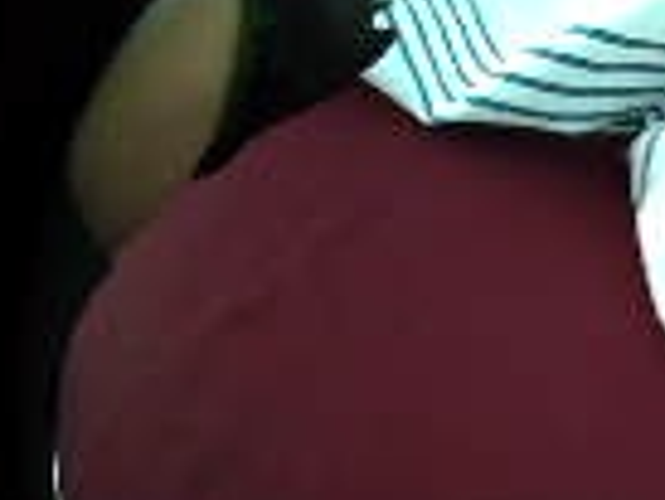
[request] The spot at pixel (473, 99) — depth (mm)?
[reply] 148
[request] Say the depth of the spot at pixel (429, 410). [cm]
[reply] 11.4
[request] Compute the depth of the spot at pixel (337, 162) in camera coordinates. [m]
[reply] 0.163
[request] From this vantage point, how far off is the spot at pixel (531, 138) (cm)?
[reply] 15.7
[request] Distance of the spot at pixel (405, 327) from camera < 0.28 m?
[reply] Yes
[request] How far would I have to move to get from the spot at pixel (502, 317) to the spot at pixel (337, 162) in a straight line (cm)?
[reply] 8.8
